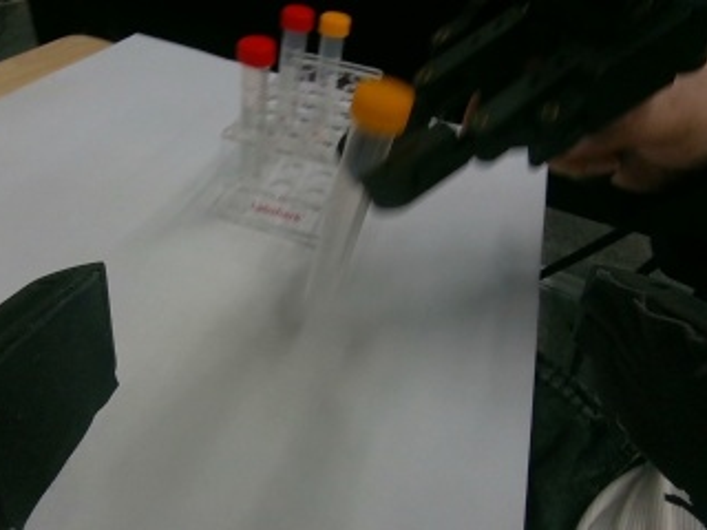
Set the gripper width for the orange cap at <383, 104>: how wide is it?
2.1 cm
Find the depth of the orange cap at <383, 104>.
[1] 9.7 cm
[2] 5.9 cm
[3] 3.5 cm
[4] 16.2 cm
[4] 16.2 cm
